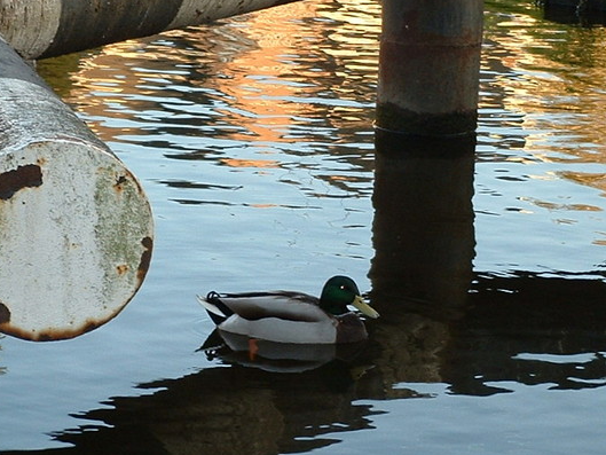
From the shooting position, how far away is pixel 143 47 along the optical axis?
31.4 m

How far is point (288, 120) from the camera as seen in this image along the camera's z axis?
2693cm

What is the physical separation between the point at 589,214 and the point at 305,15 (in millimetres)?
12188

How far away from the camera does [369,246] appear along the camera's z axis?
21895 millimetres

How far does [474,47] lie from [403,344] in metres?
7.20

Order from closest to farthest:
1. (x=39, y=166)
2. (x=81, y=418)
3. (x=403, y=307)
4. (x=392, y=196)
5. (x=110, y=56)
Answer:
(x=39, y=166)
(x=81, y=418)
(x=403, y=307)
(x=392, y=196)
(x=110, y=56)

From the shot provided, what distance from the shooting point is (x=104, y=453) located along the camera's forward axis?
52.0ft

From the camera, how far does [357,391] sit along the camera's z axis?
1769 cm

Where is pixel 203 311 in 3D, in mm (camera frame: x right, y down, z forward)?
(-522, 438, 19309)

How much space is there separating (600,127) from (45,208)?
49.7 ft

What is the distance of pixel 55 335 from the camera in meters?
12.6

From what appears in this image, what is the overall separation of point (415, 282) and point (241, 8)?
197 cm

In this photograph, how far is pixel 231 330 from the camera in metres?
18.2

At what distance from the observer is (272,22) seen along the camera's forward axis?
34.1 metres

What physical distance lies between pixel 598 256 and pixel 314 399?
450 centimetres

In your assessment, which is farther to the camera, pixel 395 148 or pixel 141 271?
pixel 395 148

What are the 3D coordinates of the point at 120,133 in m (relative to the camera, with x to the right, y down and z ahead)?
(-1.26, -0.65, 25.49)

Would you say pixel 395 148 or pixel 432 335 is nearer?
pixel 432 335

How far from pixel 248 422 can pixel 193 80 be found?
12.5m

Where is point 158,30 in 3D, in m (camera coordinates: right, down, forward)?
(-0.80, -1.09, 20.42)

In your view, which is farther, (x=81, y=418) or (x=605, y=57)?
(x=605, y=57)

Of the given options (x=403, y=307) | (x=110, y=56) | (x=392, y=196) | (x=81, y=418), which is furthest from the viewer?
(x=110, y=56)

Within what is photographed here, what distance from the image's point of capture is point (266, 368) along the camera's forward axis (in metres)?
18.3
